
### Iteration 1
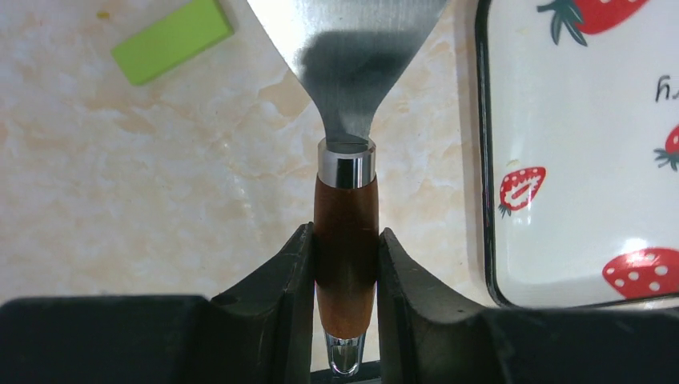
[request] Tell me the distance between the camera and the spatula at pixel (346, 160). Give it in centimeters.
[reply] It's 11.0 centimetres away.
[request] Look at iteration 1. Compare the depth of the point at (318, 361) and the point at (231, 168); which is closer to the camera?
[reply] The closer one is the point at (231, 168).
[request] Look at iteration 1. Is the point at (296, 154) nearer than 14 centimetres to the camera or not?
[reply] No.

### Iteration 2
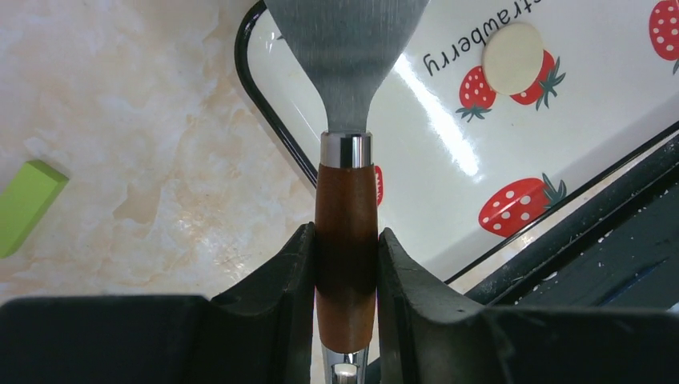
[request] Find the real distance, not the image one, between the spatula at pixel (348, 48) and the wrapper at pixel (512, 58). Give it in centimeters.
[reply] Just about 22.4 centimetres.
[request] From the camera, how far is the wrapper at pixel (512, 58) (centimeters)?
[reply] About 27.6 centimetres.

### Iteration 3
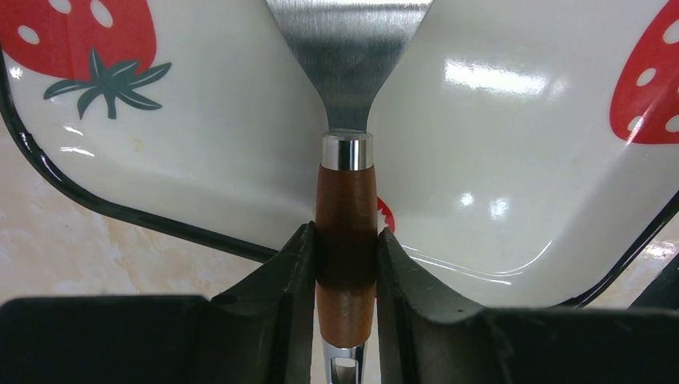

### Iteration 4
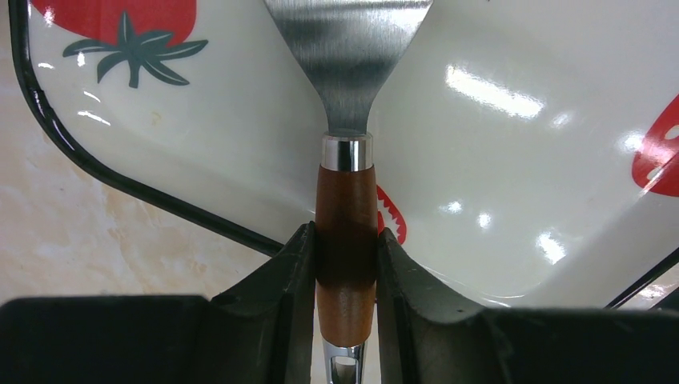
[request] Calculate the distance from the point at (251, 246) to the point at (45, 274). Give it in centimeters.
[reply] The distance is about 16.2 centimetres.
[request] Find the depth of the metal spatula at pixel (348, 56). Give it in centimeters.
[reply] It's roughly 11.0 centimetres from the lens.
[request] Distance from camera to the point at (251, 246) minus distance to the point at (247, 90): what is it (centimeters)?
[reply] Close to 2.1 centimetres.
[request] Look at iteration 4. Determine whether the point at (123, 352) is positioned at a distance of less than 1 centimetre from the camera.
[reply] No.

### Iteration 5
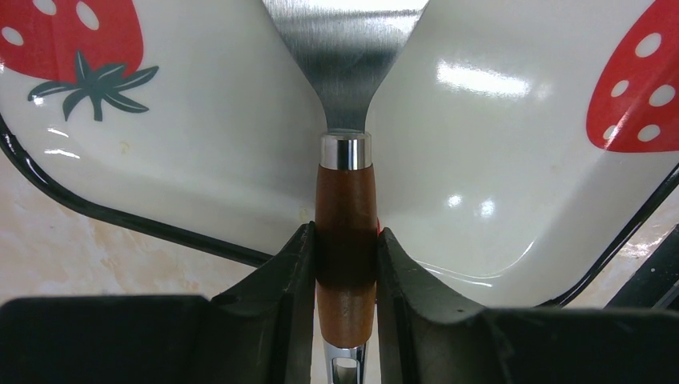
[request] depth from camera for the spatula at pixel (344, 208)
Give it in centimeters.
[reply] The depth is 12.6 centimetres.
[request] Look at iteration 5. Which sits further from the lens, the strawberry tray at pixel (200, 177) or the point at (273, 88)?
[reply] The strawberry tray at pixel (200, 177), I'd say.
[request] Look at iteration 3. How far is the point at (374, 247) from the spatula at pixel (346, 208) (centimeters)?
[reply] I get 2.1 centimetres.
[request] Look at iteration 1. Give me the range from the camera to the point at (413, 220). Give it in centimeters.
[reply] That's 26.8 centimetres.
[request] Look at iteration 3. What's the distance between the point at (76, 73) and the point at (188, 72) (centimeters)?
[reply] I get 5.0 centimetres.
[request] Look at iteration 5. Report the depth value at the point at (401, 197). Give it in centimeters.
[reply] Roughly 15.5 centimetres.
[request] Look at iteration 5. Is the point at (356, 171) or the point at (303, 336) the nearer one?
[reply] Going with the point at (303, 336).
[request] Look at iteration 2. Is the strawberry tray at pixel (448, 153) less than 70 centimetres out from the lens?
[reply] Yes.
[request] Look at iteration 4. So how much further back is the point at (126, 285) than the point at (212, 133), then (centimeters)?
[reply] That's about 6.3 centimetres.
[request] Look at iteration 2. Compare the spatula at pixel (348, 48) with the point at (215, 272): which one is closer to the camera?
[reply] That would be the spatula at pixel (348, 48).
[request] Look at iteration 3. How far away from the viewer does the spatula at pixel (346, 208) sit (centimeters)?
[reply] Its depth is about 12.6 centimetres.
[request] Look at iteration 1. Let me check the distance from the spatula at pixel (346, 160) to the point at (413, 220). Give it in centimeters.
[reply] Around 16.9 centimetres.
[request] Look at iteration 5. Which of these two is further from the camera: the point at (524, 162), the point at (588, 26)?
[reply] My answer is the point at (524, 162).
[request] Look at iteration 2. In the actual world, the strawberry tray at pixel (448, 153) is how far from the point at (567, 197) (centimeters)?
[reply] roughly 11.7 centimetres
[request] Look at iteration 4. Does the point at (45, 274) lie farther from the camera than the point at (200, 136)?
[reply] Yes.
